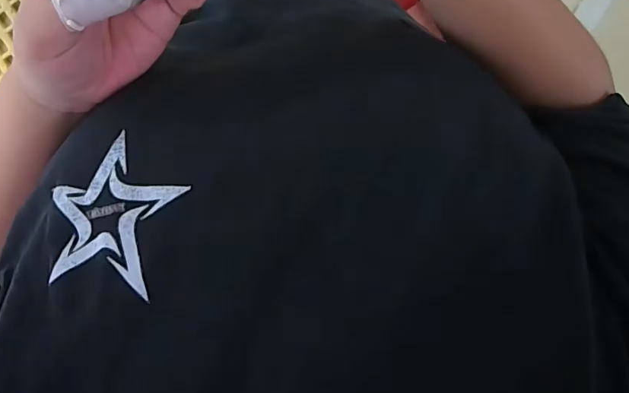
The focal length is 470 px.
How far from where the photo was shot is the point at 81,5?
147 mm

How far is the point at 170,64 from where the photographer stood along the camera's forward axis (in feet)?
0.746

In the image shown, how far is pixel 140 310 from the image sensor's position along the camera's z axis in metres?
0.171

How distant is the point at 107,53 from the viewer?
0.648ft

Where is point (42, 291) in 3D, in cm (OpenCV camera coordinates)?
(-11.3, 4.5, 17.4)

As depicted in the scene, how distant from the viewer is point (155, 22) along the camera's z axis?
20.1 centimetres

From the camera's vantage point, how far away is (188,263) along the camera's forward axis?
17.7cm

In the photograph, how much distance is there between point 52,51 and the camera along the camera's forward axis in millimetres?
159

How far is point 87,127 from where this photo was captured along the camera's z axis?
20.8 cm

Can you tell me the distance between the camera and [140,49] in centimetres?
20.6
